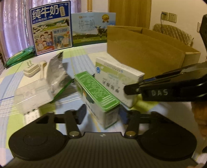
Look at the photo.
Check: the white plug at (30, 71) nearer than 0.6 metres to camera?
yes

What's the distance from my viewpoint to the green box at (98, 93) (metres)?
~0.151 metres

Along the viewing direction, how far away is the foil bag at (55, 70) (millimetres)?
~219 millimetres

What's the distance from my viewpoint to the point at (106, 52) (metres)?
~0.443 metres

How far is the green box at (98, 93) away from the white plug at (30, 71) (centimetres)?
~28.9 centimetres

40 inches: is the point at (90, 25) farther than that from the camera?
no

